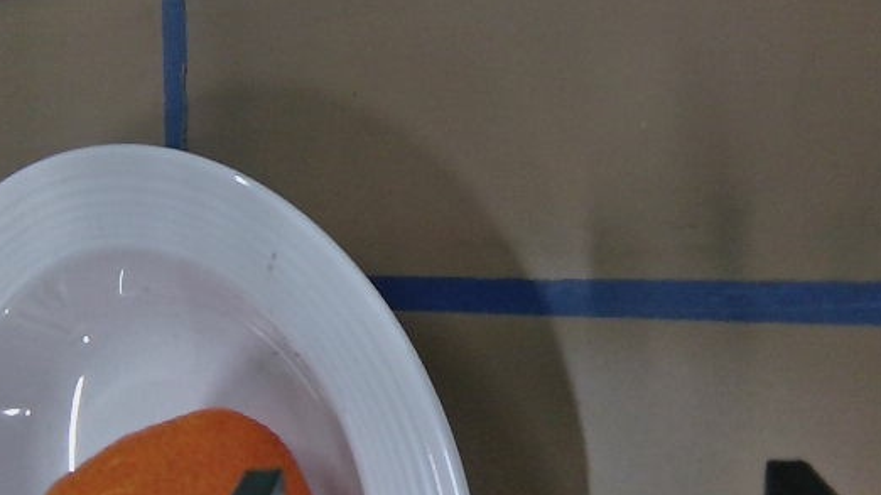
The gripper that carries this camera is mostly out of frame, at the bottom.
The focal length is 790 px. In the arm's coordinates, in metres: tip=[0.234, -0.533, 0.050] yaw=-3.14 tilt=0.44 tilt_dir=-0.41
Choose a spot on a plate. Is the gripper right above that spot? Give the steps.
Plate: at (127, 288)
Spot straight below the gripper: (581, 430)
Offset right in the image ≈ -0.136 m
Offset up in the image ≈ 0.038 m
Image right, in the arm's axes = (cos(yaw), sin(yaw)) = (cos(-3.14), sin(-3.14)) = (-1.000, -0.002)
Image up, in the arm's axes = (-sin(yaw), cos(yaw)) = (0.002, -1.000)
Move = offset right · image right + offset up · image up = -0.136 · (-1.000, -0.002) + 0.038 · (0.002, -1.000) = (0.136, -0.038) m
New position = tip + move = (0.234, -0.533) + (0.136, -0.038) = (0.370, -0.571) m
Length of the move = √(0.136² + (-0.038)²) = 0.141 m
Lined up (within 0.02 m)? 0.141 ≥ 0.02, so no
